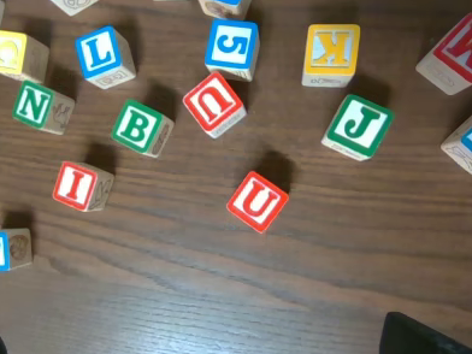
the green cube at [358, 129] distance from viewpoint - 23.5 cm.
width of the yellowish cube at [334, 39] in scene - 3.0 cm.
